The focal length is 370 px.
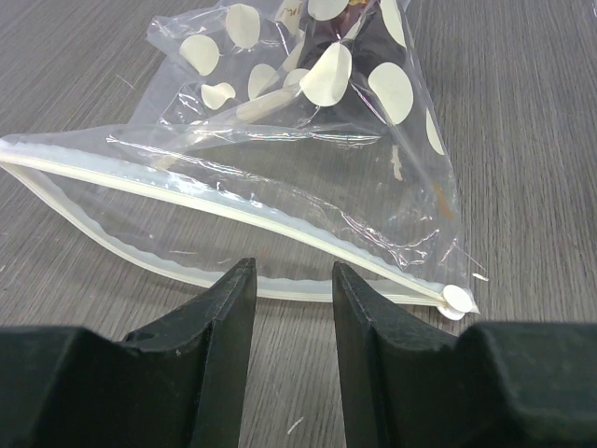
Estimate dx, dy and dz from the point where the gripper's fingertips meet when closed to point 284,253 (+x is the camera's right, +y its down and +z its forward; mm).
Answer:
(-7, 0, 66)

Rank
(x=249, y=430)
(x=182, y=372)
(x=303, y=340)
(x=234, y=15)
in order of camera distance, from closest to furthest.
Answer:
(x=182, y=372) → (x=249, y=430) → (x=303, y=340) → (x=234, y=15)

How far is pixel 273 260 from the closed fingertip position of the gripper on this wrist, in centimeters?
6.5

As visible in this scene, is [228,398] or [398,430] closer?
[398,430]

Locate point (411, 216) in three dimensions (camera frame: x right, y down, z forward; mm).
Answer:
(67, -5, 217)

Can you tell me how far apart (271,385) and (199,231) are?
10.1cm

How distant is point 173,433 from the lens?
6.1 cm

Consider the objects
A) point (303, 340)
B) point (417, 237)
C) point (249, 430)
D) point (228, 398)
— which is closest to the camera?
point (228, 398)

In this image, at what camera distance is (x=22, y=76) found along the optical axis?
327 mm

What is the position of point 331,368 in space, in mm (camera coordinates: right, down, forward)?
(16, 70, 180)

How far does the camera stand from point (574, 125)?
25.6 centimetres

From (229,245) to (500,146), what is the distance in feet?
0.639

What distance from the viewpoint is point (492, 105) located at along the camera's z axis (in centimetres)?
27.2

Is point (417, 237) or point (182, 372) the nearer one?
point (182, 372)

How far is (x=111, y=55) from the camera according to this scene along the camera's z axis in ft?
1.100

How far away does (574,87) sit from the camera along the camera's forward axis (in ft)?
0.909

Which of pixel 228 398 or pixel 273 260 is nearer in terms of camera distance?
pixel 228 398

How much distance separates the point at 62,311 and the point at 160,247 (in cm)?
6.3

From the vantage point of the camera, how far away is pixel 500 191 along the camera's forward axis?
230 millimetres

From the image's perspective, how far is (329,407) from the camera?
0.559ft

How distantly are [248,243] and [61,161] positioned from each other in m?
0.107

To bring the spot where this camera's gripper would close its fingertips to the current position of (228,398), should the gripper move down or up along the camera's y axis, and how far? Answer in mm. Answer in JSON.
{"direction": "down", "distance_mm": 26}

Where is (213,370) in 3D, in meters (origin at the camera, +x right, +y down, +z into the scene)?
(-0.017, 0.029, 0.074)

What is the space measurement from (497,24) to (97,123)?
1.165 feet

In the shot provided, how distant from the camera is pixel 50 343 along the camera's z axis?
0.034m

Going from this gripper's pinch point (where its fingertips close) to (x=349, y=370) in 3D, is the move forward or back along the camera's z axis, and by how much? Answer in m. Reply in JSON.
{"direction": "back", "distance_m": 0.050}

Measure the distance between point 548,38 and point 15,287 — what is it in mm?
441
